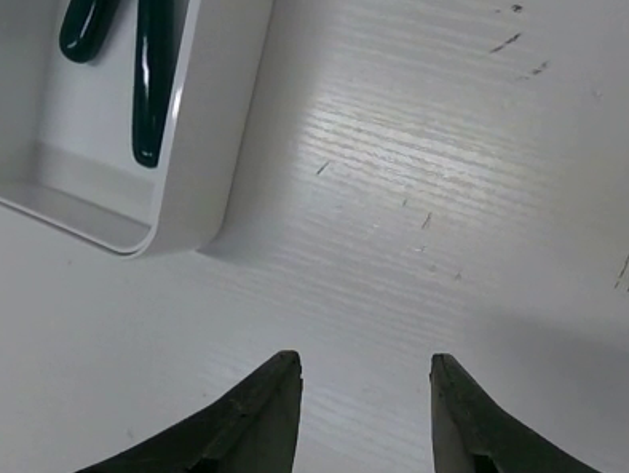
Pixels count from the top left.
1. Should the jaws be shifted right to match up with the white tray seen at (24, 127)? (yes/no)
No.
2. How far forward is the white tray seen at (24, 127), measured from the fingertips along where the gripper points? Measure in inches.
The white tray seen at (24, 127): 6.0 in.
